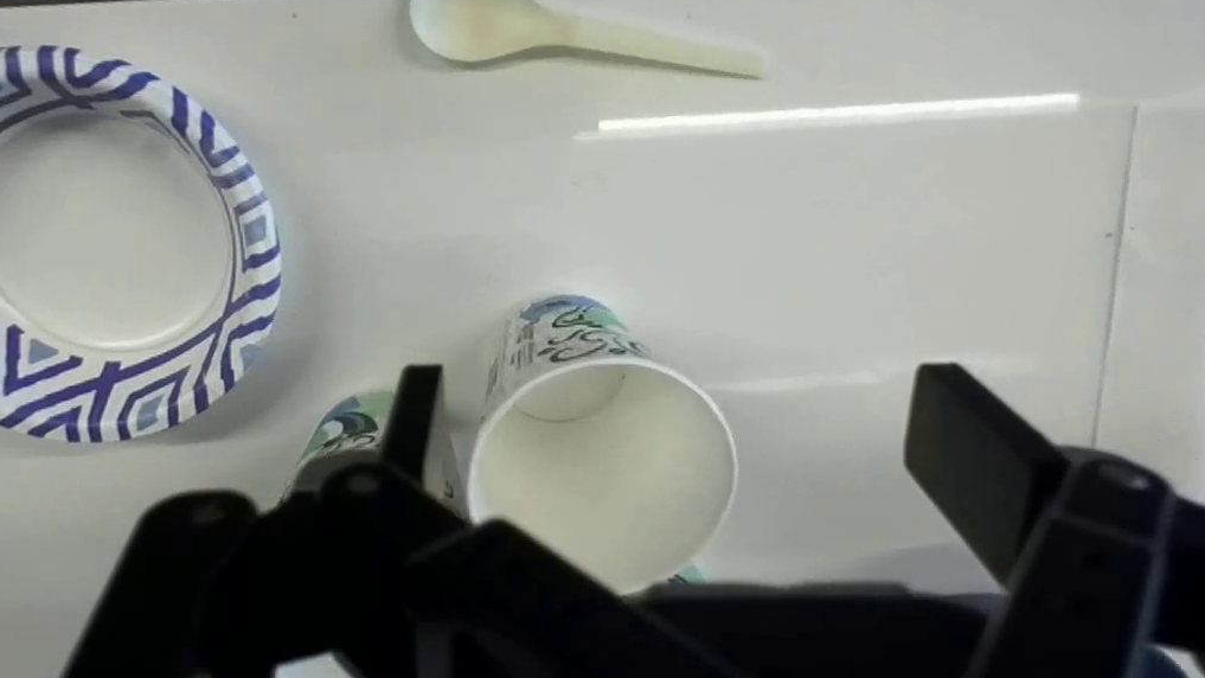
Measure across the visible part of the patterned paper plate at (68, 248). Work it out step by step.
Actual span ≈ 14.7 cm
Opposite edges: (18, 429), (110, 61)
Span in pixels = √((110 − 18)² + (429 − 61)²) = 379 px
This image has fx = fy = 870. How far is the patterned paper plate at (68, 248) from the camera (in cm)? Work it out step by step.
Distance from the camera = focal length × actual span ÷ span in pixels = 870 × 14.7 ÷ 379 = 33.7 cm
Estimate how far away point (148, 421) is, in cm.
34.3
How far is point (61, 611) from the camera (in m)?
0.406
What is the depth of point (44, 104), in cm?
32.7
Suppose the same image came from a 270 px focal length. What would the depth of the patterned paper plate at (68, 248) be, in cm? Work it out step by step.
Distance from the camera = focal length × actual span ÷ span in pixels = 270 × 14.7 ÷ 379 = 10.5 cm
